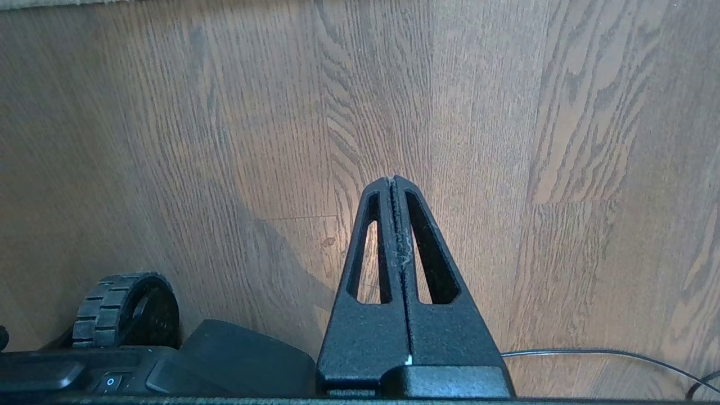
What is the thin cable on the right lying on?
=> The wood-look floor.
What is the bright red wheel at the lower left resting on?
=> The wheel is black, not red.
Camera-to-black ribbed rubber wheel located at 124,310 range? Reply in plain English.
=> The black ribbed rubber wheel located at 124,310 lies at roughly 43.3 centimetres from the camera.
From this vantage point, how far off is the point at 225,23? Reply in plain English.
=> The point at 225,23 appears at a camera distance of 39.3 centimetres.
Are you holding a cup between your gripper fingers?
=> No, there is no cup between my gripper fingers.
